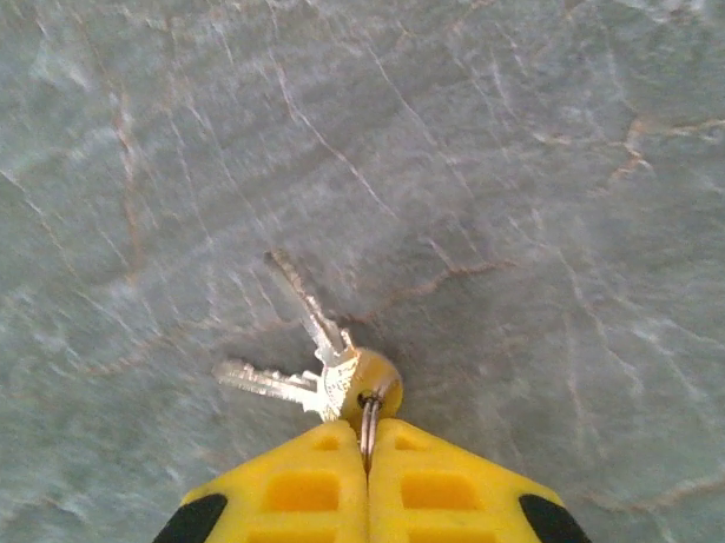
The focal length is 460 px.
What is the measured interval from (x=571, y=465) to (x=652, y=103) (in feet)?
0.244

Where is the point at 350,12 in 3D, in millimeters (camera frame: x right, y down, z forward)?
(-3, -55, 97)

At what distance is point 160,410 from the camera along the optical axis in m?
0.103

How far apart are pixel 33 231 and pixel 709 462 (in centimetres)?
15.3

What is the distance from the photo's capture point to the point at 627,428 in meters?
0.090

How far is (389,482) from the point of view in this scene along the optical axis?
6.7 cm

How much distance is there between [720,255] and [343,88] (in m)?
0.083

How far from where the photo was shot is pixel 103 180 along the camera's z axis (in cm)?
10.5

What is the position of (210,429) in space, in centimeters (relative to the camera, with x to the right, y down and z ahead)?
(-3.3, 3.5, 10.2)

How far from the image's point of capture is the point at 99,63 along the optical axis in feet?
0.344

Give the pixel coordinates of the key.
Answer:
(329, 376)

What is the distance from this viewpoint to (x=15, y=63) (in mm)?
107

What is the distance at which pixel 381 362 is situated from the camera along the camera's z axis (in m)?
0.094

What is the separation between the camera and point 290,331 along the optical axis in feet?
0.325

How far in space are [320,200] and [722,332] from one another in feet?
0.277
